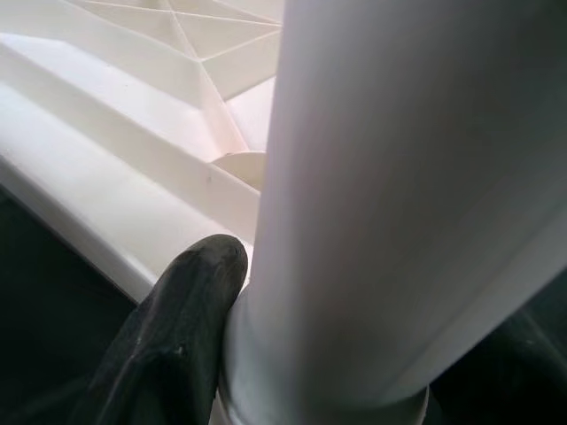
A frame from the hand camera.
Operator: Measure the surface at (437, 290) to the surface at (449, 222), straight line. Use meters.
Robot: ~0.013 meters
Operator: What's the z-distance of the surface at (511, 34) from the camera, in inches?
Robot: ~1.5 inches
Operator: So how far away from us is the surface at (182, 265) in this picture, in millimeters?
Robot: ~70 millimeters
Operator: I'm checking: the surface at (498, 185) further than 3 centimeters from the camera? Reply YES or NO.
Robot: YES
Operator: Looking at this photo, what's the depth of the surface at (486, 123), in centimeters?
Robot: ~4.3 centimeters
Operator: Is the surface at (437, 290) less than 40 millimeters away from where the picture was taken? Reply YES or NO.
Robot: NO
